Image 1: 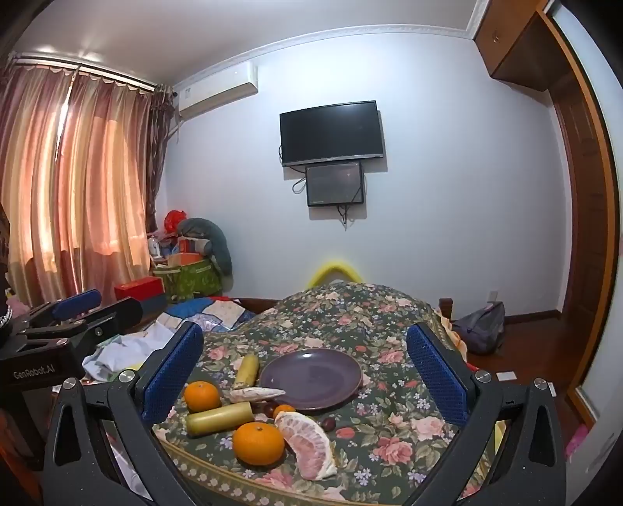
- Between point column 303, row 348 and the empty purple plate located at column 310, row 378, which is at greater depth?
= point column 303, row 348
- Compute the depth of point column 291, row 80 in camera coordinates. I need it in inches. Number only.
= 61.7
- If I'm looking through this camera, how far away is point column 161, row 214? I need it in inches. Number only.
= 82.3
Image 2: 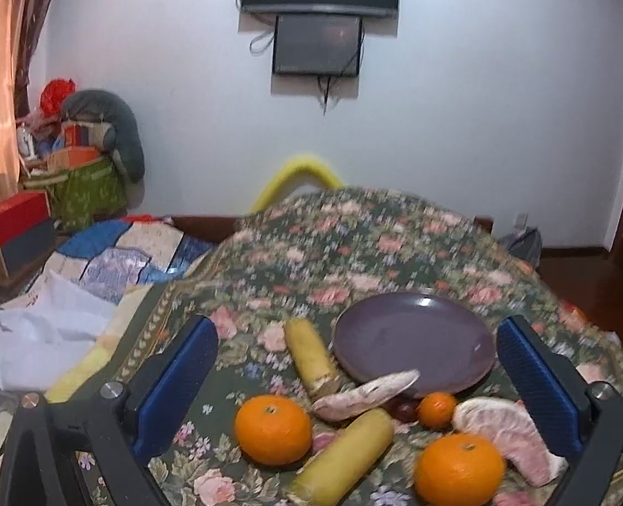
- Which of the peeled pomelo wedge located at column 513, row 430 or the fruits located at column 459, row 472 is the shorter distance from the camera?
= fruits
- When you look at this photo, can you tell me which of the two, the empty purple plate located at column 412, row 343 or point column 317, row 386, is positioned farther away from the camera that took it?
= empty purple plate located at column 412, row 343
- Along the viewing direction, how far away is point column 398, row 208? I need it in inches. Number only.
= 31.8
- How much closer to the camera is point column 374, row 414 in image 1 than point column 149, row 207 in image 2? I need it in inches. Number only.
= 55.6
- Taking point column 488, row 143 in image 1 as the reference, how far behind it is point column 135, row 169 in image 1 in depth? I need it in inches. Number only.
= 15.9
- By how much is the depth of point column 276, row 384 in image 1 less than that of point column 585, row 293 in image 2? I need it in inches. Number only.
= 42.0
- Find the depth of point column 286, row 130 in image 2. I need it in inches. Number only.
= 61.0
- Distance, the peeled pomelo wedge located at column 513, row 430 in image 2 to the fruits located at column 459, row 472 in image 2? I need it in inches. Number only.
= 3.1
